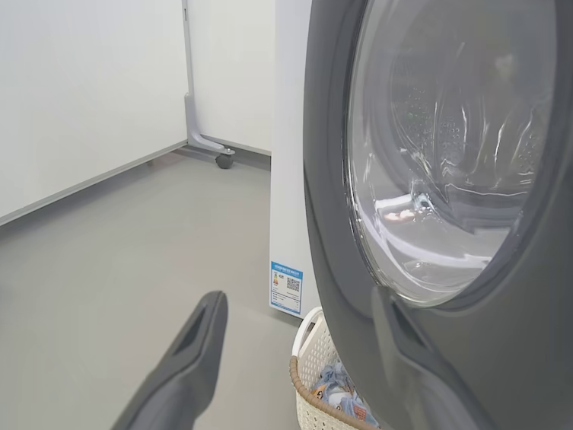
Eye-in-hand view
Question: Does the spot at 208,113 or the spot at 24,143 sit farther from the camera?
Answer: the spot at 208,113

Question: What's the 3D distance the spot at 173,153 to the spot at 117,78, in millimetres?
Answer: roughly 448 millimetres

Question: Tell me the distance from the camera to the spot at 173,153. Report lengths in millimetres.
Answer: roughly 1455 millimetres

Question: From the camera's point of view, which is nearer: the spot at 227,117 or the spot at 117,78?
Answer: the spot at 117,78

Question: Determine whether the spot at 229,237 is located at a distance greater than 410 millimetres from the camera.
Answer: yes

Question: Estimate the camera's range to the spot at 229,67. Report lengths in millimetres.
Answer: roughly 1164 millimetres

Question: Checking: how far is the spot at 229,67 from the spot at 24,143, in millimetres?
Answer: roughly 590 millimetres

